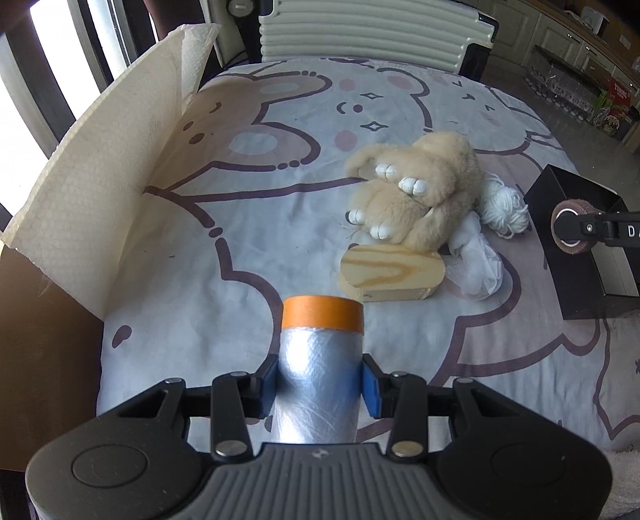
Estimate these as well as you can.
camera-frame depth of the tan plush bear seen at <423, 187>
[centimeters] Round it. about 23 cm
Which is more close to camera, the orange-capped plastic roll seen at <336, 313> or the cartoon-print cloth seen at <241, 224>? the orange-capped plastic roll
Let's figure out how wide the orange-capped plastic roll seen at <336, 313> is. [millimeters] about 15 mm
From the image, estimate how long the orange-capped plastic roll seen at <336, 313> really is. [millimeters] about 38 mm
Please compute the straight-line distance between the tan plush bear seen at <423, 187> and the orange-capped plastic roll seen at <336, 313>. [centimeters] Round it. about 16 cm
